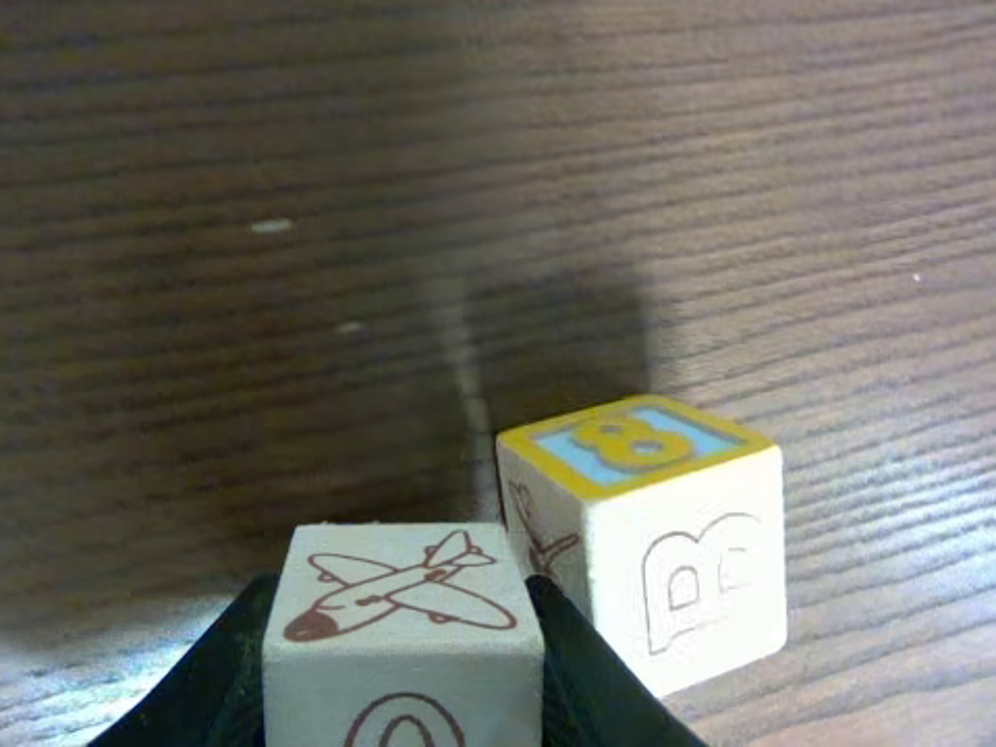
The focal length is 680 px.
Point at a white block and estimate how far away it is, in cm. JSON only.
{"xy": [403, 642], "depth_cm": 7.1}
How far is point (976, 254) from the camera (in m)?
0.128
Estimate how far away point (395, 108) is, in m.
0.094
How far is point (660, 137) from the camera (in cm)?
10.6
